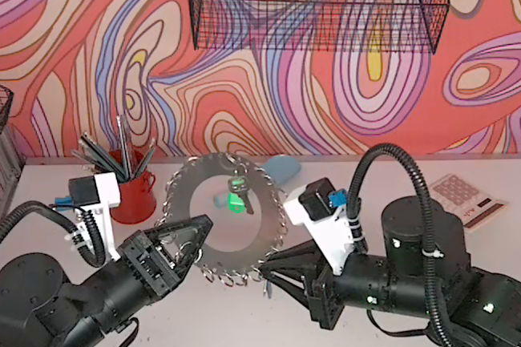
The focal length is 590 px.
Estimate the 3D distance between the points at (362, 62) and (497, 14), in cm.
25.0
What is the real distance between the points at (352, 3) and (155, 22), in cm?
35.1
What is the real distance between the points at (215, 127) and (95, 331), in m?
0.73
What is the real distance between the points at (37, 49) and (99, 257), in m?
0.69
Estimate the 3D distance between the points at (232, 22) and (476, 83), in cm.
49.6
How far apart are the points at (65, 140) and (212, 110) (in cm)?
32.7
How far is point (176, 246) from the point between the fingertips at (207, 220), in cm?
4.4
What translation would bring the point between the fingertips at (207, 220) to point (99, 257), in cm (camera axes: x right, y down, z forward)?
-9.2, 3.4, -8.2
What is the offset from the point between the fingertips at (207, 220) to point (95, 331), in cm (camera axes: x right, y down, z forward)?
-9.6, 10.4, -8.1
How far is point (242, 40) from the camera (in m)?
1.09
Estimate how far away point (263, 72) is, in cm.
113.9
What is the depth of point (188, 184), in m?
0.65
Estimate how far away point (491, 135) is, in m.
1.26
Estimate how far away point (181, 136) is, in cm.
124.4
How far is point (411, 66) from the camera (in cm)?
113.0
